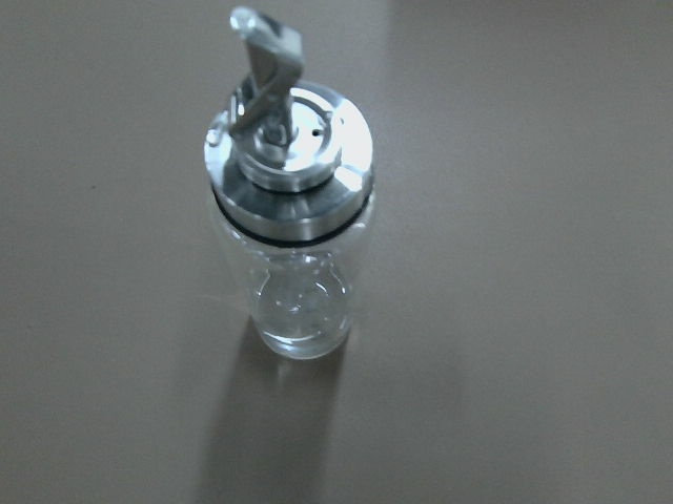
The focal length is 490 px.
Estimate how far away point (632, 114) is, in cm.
36.9
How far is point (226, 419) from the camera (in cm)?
26.8
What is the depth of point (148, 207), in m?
0.316
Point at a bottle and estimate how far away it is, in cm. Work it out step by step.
Position in the image: (288, 149)
Edge pixels: (211, 186), (372, 177)
Apparent span = √((372 - 211)² + (186 - 177)²) = 161 px
Actual span ≈ 4.9 cm
Distance from the camera = focal length · actual span / apparent span = 490 · 4.9 / 161 = 14.9 cm
